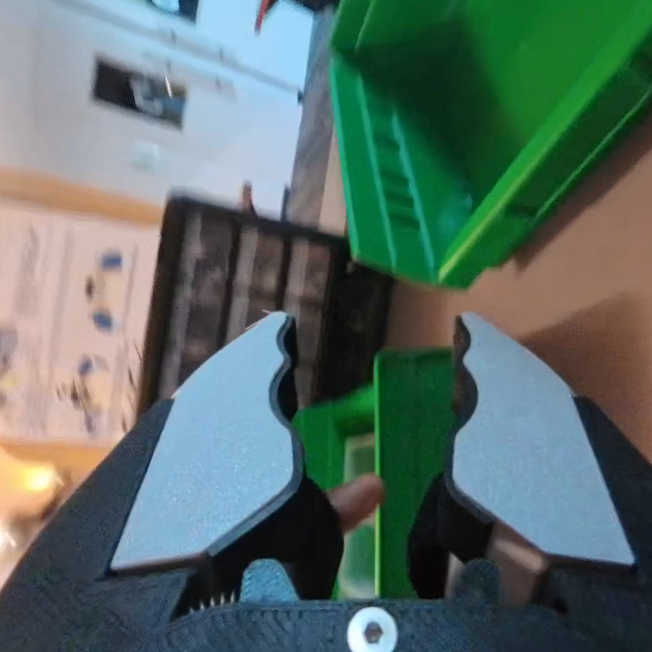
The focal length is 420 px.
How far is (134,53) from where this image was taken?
452.3 cm

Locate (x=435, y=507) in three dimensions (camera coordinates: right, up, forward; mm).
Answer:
(47, -77, 168)

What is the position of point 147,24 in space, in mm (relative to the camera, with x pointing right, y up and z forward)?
(-1695, 2960, 4562)

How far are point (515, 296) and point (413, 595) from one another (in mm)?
180

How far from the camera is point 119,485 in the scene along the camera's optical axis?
76 mm

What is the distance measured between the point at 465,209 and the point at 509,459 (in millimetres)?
273

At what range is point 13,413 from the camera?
0.548 metres

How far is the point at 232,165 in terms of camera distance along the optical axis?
4805 mm

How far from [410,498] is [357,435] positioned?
0.615 ft

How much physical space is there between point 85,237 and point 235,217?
0.901 ft

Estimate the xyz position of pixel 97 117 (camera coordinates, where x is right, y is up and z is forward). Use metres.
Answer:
(-2.114, 1.969, 4.425)

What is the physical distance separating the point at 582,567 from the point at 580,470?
0.019 meters

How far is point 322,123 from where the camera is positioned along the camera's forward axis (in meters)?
3.998

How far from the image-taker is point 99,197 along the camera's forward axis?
4.621 meters

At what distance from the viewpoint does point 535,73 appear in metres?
0.271

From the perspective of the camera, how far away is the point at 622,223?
19.2 centimetres

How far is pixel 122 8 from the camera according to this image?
450.3 centimetres
